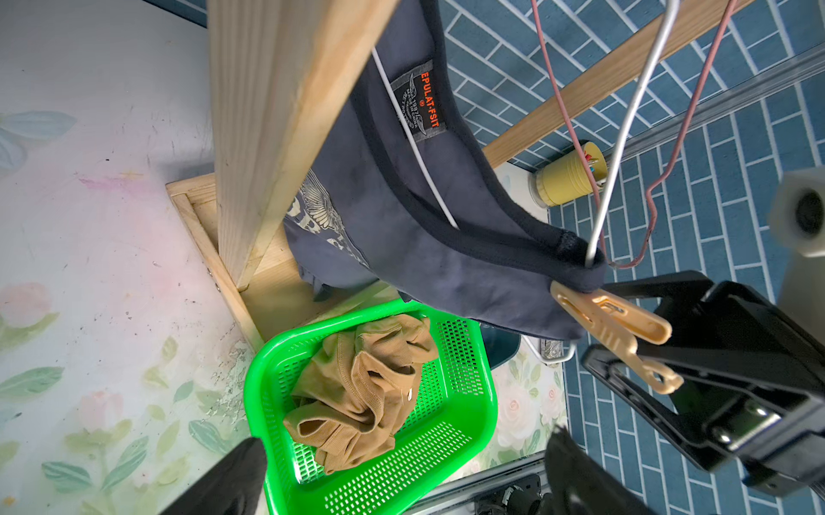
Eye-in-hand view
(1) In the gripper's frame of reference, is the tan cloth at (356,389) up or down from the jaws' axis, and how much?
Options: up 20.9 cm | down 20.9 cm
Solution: down 20.9 cm
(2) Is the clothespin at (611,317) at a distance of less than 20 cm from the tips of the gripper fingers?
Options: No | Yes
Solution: Yes
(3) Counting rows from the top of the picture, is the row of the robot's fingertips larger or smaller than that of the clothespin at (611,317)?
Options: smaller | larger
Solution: larger
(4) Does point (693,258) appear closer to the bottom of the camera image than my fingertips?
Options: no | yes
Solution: no
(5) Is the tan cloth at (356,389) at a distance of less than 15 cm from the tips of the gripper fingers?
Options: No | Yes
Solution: No
